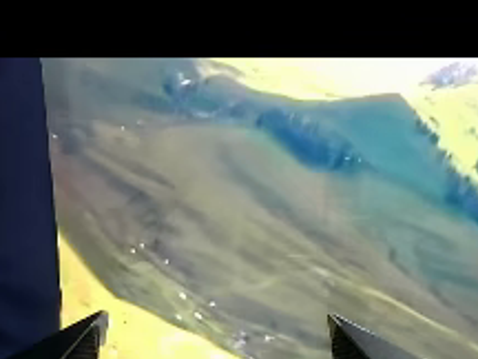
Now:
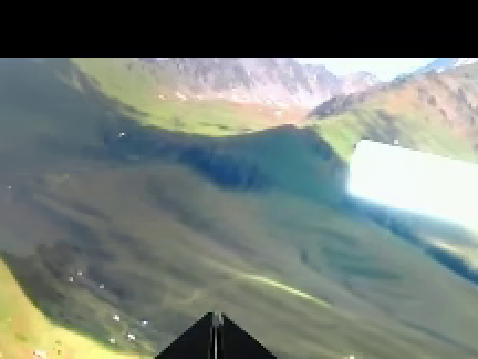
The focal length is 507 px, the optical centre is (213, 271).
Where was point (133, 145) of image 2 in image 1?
[200, 97]
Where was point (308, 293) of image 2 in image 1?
[392, 295]
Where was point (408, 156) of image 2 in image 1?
out of view
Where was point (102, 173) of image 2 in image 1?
[164, 130]
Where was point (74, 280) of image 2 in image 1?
[136, 252]
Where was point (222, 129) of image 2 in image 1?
[308, 88]
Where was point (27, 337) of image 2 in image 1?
[91, 304]
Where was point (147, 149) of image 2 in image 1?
[216, 104]
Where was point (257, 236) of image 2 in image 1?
[341, 225]
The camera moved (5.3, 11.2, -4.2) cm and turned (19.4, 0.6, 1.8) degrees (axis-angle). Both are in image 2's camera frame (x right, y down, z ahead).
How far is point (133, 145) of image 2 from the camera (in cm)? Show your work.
In image 1: (200, 97)
Lens distortion: small
Without the rotation = (200, 97) rotated by (-19.4, -0.6, -1.8) degrees = (193, 276)
Disparity in y = 276 − 145 = 131 px
Pixels from centre = 276 − 271 = 5 px
Depth = (focal length × move down − pixels from centre × move ahead) ÷ disparity = (507 × 11.2 − 5 × (-4.2)) ÷ 131 = (5678.4 − (-21)) ÷ 131 = 5699.4 ÷ 131 = 43.5 cm
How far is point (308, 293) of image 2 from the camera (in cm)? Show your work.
In image 1: (392, 295)
Lens distortion: small
Without the rotation = (392, 295) rotated by (-19.4, -0.6, -1.8) degrees = (403, 470)
Disparity in y = 470 − 293 = 177 px
Pixels from centre = 470 − 271 = 199 px
Depth = (focal length × move down − pixels from centre × move ahead) ÷ disparity = (507 × 11.2 − 199 × (-4.2)) ÷ 177 = (5678.4 − (-835.8)) ÷ 177 = 6514.2 ÷ 177 = 36.8 cm
